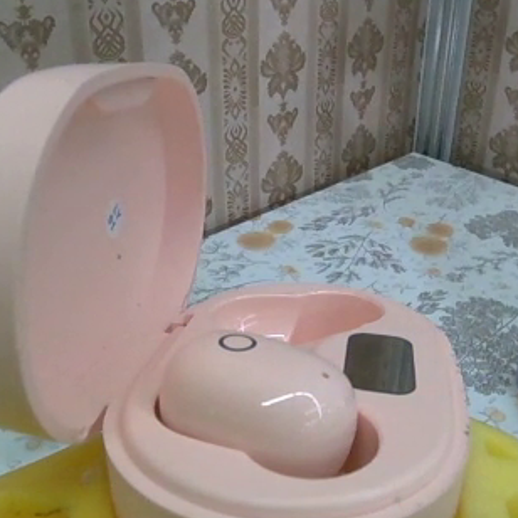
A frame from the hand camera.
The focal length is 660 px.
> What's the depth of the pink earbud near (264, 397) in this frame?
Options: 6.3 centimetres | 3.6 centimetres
6.3 centimetres
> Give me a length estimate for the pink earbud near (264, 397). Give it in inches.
0.8 inches
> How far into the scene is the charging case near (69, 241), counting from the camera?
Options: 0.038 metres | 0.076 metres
0.076 metres
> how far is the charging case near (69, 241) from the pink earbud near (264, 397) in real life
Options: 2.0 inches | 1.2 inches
1.2 inches
